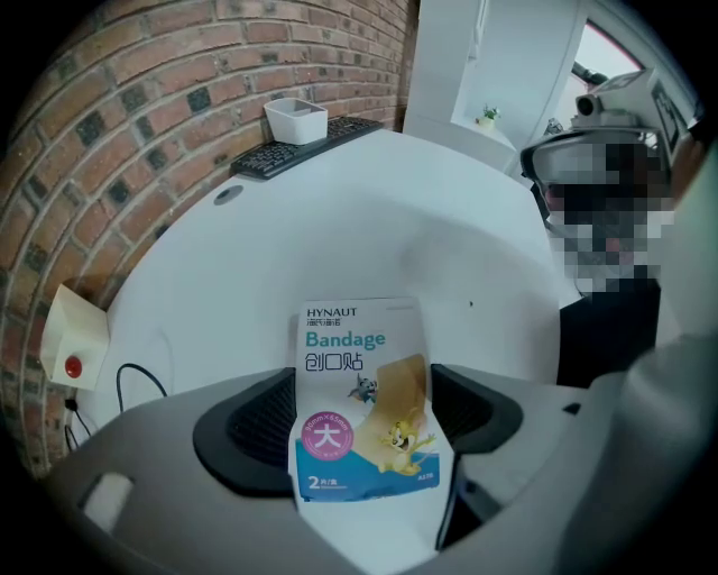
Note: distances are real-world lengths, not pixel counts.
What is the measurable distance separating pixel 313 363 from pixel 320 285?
3.28 inches

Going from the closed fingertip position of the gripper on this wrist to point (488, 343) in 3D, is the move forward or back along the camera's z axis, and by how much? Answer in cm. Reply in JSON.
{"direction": "forward", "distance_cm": 2.6}

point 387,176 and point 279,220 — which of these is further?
point 387,176

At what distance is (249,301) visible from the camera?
14.6 cm

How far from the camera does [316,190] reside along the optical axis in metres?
0.232

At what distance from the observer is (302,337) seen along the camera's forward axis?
0.093 m

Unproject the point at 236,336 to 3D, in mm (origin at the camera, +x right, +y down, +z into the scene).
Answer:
(-115, 46, 130)

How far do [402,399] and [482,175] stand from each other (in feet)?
1.555

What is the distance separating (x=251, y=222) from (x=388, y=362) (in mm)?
233

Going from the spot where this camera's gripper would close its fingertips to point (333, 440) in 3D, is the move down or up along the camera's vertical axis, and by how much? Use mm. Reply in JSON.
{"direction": "down", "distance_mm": 25}

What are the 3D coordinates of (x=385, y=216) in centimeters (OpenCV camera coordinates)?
(2.9, -8.9, 20.7)

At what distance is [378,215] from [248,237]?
16.8cm

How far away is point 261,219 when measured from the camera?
0.656ft

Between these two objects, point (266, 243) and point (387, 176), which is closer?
point (266, 243)

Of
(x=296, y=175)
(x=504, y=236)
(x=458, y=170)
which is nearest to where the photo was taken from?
(x=504, y=236)

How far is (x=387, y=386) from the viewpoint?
0.084 metres

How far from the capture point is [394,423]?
0.075m

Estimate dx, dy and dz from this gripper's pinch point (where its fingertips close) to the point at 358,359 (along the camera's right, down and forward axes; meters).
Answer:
(-0.010, -0.012, -0.020)

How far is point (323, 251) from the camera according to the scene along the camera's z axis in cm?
17.7

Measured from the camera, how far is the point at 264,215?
204 mm

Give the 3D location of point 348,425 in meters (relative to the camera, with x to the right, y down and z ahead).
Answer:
(-0.007, 0.072, 0.072)

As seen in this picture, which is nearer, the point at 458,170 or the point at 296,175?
the point at 296,175

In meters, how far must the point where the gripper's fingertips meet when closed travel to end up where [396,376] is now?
0.026

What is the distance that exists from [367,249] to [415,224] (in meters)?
0.078

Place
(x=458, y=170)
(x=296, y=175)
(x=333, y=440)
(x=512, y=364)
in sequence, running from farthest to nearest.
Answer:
(x=458, y=170)
(x=296, y=175)
(x=512, y=364)
(x=333, y=440)

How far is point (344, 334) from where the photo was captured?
3.74 inches

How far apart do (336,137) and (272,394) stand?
18.38 inches
